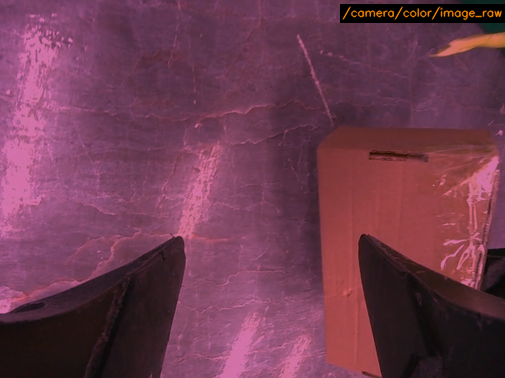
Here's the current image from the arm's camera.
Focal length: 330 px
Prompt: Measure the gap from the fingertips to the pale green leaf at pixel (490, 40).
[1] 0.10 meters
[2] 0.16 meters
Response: [2] 0.16 meters

